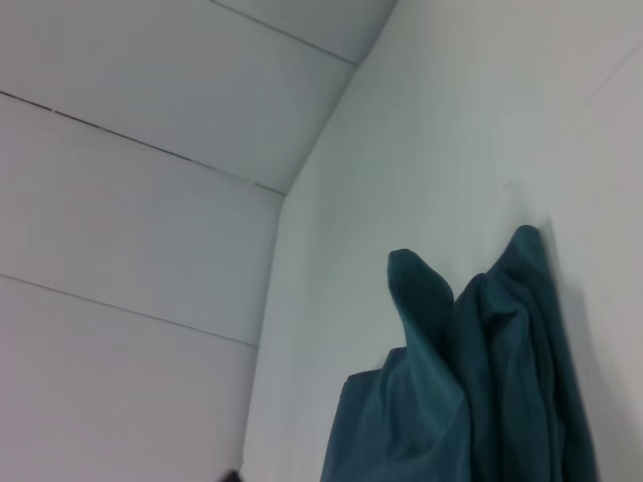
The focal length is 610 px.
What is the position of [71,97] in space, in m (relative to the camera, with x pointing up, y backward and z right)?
(0.286, -1.201, -0.501)

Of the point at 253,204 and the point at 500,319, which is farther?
the point at 253,204

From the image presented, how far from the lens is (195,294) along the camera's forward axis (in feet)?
3.795

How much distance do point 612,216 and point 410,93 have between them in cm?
46.5

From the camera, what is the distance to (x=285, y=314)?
102.5 cm

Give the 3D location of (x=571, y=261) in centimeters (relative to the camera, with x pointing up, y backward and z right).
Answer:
(-1.1, -37.3, 14.8)

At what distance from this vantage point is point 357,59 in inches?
42.63

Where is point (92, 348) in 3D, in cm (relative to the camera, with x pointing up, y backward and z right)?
(-17.6, -102.6, -39.3)

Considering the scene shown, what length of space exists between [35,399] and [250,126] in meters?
0.626

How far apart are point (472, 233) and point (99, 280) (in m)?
0.799

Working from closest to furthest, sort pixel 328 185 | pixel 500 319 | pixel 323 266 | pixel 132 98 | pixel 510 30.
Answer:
pixel 500 319 → pixel 510 30 → pixel 323 266 → pixel 328 185 → pixel 132 98

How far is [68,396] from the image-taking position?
971 millimetres

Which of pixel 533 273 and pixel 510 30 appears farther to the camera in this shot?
pixel 510 30

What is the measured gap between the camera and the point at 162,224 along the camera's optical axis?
1.211 metres

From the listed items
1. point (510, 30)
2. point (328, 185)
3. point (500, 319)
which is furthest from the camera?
point (328, 185)

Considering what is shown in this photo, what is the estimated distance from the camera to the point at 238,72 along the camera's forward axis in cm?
112.7

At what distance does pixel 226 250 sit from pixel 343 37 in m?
0.475

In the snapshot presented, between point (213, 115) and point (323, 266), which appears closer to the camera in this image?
point (323, 266)

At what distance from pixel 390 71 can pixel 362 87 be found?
0.448ft

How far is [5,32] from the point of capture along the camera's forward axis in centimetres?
110.1

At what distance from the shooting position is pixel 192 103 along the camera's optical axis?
119.2 centimetres

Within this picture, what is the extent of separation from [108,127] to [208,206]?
0.838 ft

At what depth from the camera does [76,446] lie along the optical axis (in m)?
0.935
